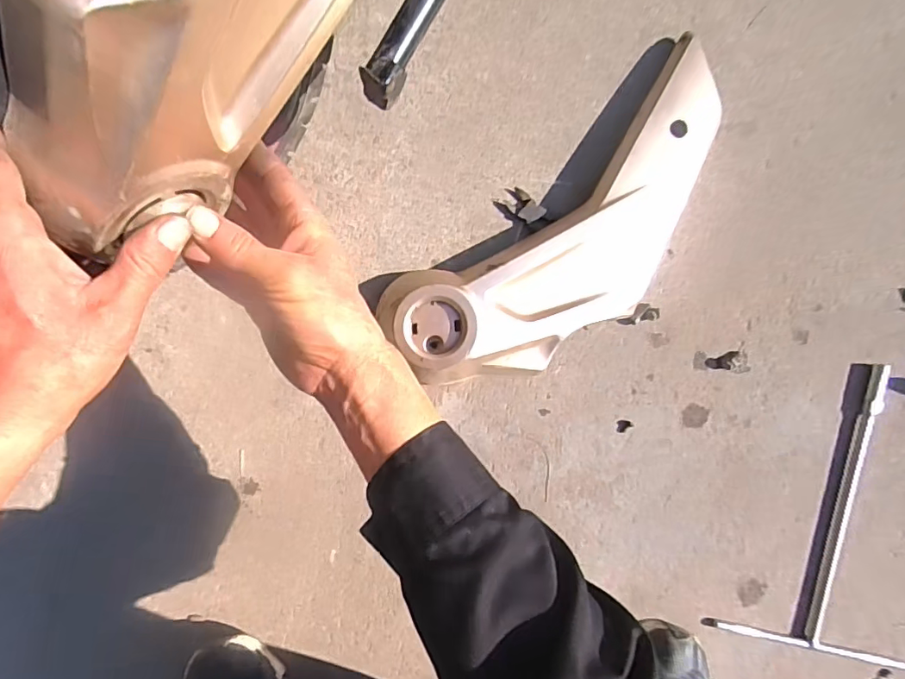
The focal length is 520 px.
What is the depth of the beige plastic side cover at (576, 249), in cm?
50.0
